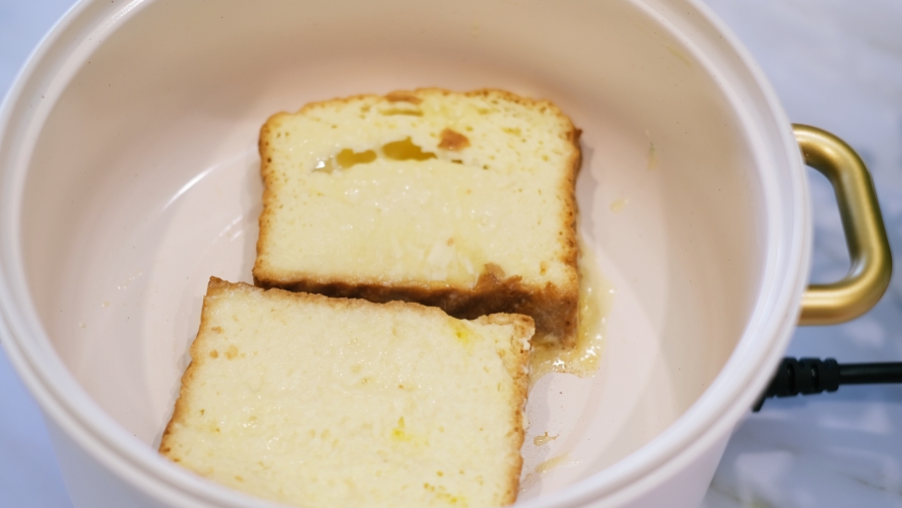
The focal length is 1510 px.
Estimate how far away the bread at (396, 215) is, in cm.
55.8
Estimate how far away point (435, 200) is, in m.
0.54
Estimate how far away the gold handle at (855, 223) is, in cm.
50.1
